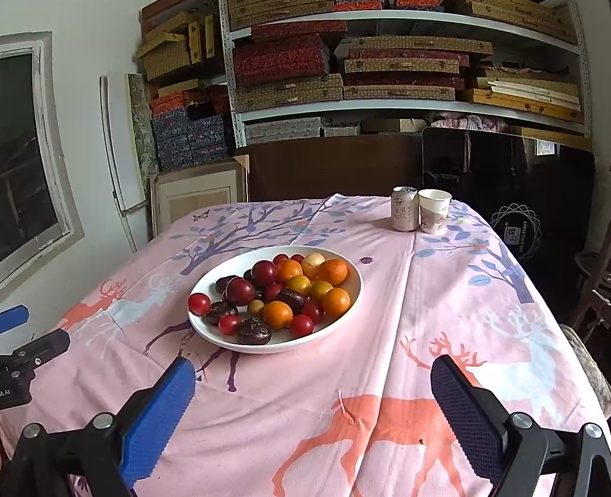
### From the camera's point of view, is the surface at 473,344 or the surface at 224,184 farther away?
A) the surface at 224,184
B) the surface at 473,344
A

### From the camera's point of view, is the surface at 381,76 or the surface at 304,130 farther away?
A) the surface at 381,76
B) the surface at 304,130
B

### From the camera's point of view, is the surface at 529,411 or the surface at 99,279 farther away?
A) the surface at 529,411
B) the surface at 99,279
B

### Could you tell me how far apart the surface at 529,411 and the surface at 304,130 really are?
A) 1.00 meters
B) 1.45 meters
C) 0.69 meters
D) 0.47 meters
B

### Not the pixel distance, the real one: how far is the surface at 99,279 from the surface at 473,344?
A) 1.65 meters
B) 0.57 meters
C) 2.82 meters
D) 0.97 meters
A

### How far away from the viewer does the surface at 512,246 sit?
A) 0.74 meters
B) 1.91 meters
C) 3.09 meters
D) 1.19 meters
D

